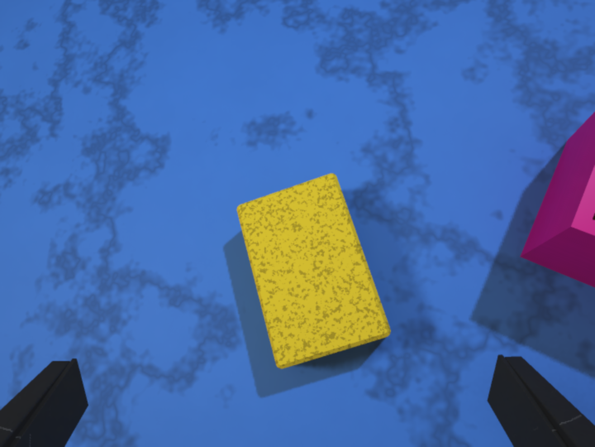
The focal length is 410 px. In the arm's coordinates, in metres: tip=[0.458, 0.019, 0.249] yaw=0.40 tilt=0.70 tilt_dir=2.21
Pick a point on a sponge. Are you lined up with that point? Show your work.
Sponge: at (311, 272)
Spot straight below the gripper: (337, 358)
Error right in the picture ≈ -0.011 m
Error up in the picture ≈ 0.048 m
Picture right, in the arm's axes = (cos(yaw), sin(yaw)) = (cos(0.40), sin(0.40)) = (0.921, 0.389)
Picture up, in the arm's axes = (-sin(yaw), cos(yaw)) = (-0.389, 0.921)
Move = error right × picture right + error up × picture up = -0.011 × (0.921, 0.389) + 0.048 × (-0.389, 0.921) = (-0.029, 0.040) m
Goal = tip + move = (0.458, 0.019) + (-0.029, 0.040) = (0.429, 0.059) m
Distance to move = √((-0.029)² + 0.040²) = 0.049 m
Lined up (within 0.02 m)? 0.049 ≥ 0.02, so no
